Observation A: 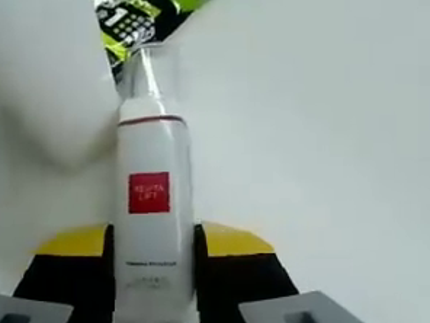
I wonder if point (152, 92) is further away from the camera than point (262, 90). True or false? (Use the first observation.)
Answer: false
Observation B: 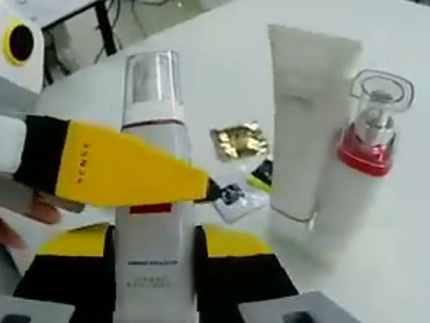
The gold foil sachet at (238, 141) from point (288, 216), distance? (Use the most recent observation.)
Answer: 5.8 inches
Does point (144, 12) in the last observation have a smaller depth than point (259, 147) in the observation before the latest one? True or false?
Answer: false
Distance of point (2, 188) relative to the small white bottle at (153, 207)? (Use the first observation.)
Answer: 3.3 inches
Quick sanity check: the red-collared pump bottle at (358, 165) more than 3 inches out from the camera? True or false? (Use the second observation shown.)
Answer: true
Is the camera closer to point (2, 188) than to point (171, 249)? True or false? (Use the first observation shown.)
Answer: false
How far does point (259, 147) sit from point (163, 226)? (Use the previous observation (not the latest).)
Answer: 2.7 inches
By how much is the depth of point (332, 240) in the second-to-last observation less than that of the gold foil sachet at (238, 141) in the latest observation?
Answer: 9.7 inches
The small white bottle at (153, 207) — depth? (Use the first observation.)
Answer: 4.3 inches
